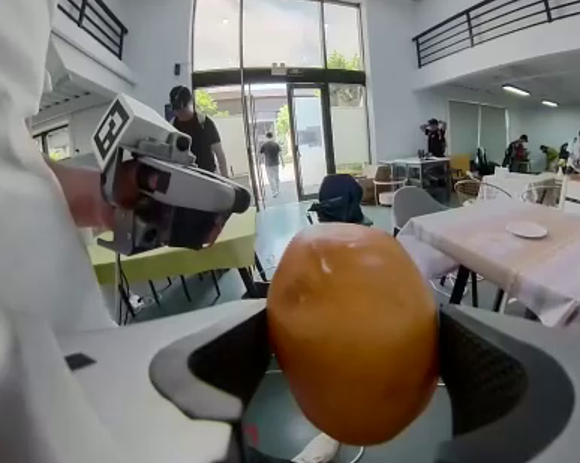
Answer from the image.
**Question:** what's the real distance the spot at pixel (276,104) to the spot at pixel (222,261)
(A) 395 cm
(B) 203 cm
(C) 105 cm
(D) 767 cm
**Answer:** (A)

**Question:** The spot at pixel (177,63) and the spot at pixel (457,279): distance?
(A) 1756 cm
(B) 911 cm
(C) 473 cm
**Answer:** (C)

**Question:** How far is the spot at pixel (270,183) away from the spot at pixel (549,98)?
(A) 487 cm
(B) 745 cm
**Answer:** (B)

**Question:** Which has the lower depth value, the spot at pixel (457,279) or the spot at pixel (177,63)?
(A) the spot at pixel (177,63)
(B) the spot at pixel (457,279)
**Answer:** (B)

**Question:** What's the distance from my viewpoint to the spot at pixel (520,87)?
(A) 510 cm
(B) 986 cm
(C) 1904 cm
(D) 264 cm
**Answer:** (D)

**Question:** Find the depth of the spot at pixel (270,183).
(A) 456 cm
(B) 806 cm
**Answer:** (A)

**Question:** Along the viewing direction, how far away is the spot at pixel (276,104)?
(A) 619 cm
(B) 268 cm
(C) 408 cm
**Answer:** (C)

